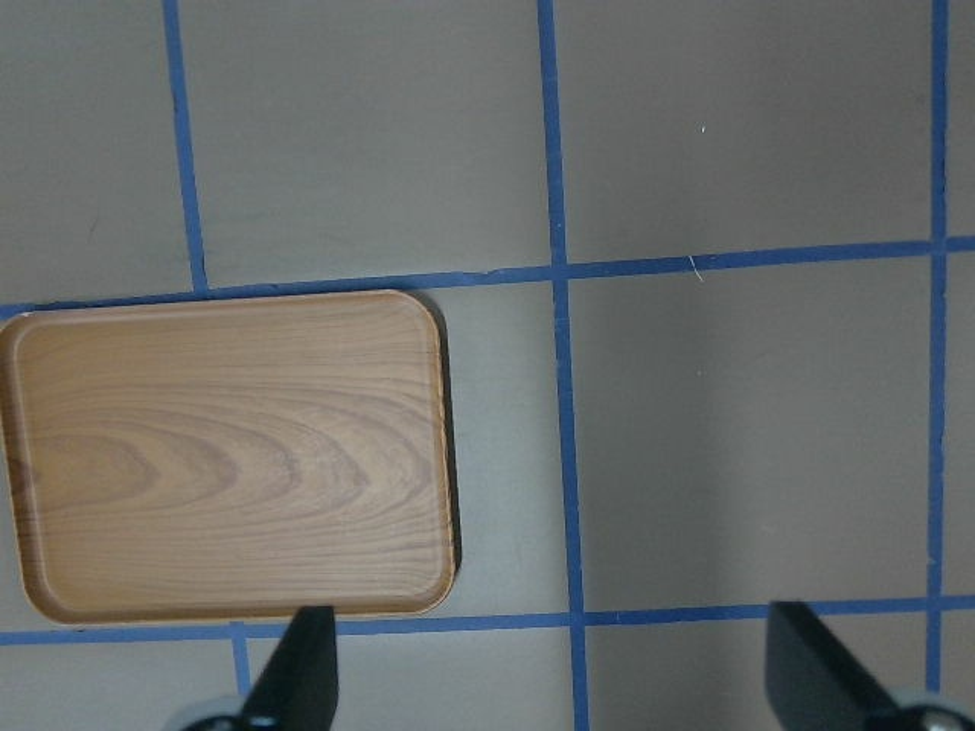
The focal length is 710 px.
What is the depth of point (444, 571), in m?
0.49
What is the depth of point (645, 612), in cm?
49.3
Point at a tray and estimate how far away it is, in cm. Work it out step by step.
Location: (230, 459)
Opposite edges: (221, 300), (239, 619)
Size in the image = √((239 - 221)² + (619 - 300)²) = 320 px
Physical size ≈ 22.9 cm
Depth = focal length × physical size / size in the image = 710 × 22.9 / 320 = 50.8 cm
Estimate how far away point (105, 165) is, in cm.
47.6
